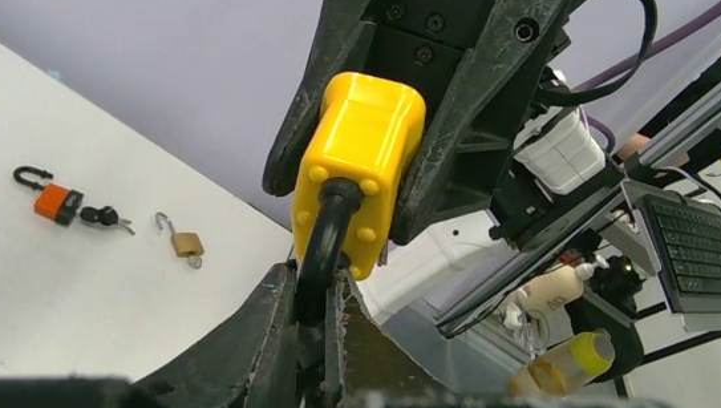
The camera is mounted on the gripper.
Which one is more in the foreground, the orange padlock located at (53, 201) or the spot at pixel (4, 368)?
spot at pixel (4, 368)
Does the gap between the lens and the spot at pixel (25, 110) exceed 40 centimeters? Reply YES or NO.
YES.
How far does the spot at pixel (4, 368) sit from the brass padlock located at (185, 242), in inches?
10.6
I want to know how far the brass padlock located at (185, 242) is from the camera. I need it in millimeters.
748
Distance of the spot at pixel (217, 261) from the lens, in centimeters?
77.0
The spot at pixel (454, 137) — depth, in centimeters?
16.3
